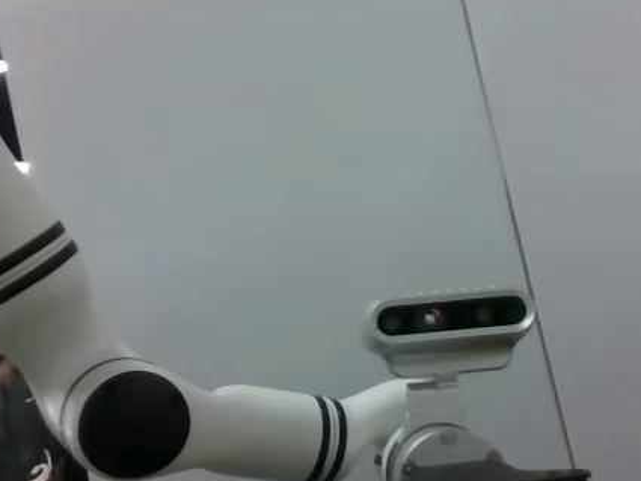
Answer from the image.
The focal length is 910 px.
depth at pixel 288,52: 80.8 cm
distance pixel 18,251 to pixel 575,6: 54.8 cm
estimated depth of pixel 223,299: 78.1 cm
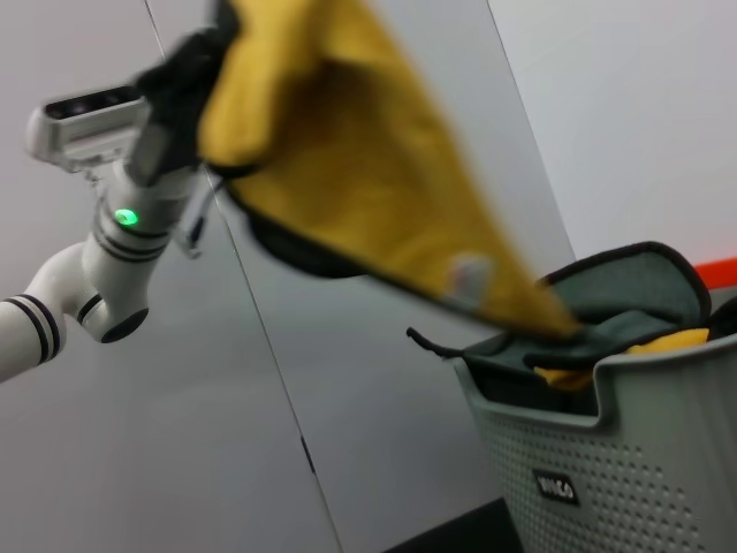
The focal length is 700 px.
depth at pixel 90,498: 69.8 cm
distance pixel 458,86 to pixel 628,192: 24.9 cm
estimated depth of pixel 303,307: 78.7 cm
